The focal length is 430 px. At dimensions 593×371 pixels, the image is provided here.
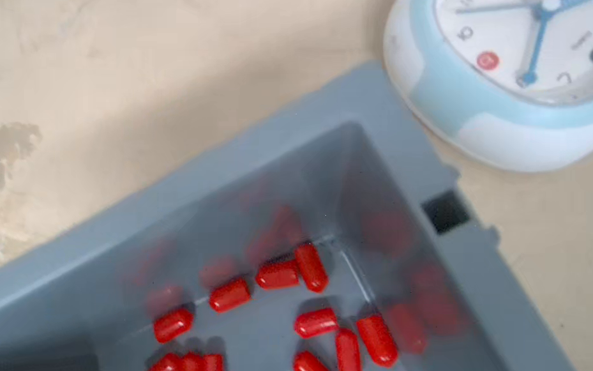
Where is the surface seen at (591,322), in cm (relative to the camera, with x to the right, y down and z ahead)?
(11.2, 5.1, 20.3)

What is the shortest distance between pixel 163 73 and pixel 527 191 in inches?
7.48

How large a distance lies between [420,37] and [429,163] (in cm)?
11.4

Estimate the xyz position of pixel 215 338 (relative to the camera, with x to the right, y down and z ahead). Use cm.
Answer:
(-3.9, 6.8, 19.9)

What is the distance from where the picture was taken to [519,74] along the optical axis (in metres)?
0.20

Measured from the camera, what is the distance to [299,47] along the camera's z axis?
24.6cm

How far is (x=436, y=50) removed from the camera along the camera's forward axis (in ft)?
0.66

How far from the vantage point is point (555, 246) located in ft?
0.70

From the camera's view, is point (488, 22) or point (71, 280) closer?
point (71, 280)

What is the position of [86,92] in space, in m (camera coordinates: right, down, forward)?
(-0.130, -0.054, 0.246)

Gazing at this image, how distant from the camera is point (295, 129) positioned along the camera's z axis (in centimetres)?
10.9

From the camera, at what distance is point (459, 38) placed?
0.681 feet

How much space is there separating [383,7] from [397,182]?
6.62 inches

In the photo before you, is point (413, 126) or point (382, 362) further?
point (382, 362)

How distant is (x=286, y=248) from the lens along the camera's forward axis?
194 mm

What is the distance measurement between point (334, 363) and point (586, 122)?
128mm

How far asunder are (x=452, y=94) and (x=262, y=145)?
0.12 m

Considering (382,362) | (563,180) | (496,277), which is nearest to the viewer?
(496,277)

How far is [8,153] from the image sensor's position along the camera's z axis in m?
0.24

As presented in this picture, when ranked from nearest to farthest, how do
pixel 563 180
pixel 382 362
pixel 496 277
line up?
pixel 496 277, pixel 382 362, pixel 563 180

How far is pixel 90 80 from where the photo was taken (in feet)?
0.81

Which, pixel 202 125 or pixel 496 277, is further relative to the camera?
pixel 202 125

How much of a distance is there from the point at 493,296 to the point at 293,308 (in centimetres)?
11.5
